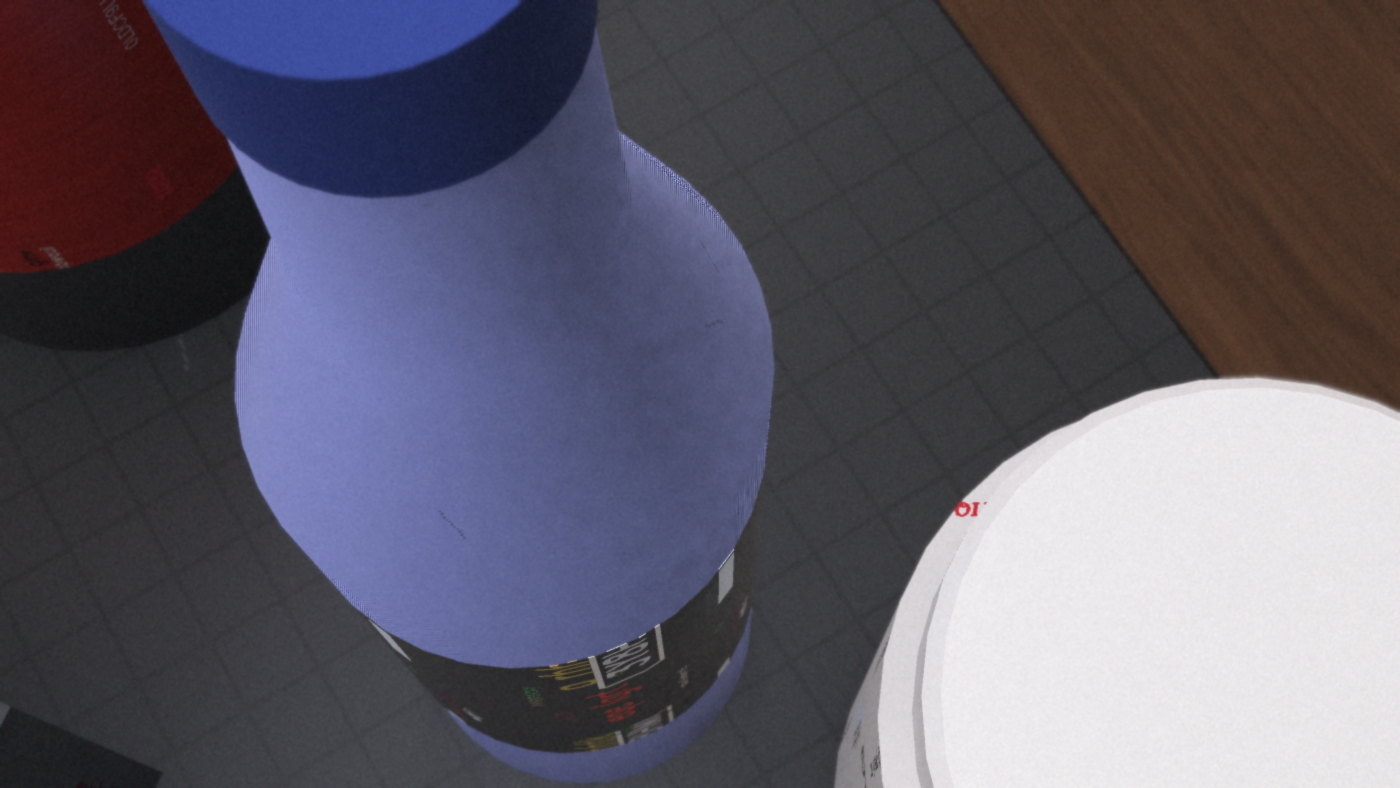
(1) Tell me how far into the scene the bottle at [495, 365] sits, measured from the camera.
Solution: About 15.9 centimeters
(2) What's the camera's distance to the point at [796, 609]?
Solution: About 33.4 centimeters
(3) What distance is the point at [332, 521] from the camera at?
Solution: About 18.7 centimeters
(4) Out of the point at [1149, 768] and the point at [1378, 397], which is closer in?
Solution: The point at [1149, 768]
(5) Is the point at [603, 196] less than 30 centimeters from the camera?
Solution: Yes
(6) Kindly provide the distance between the bottle at [495, 365] and the point at [796, 609].
Solution: About 18.4 centimeters
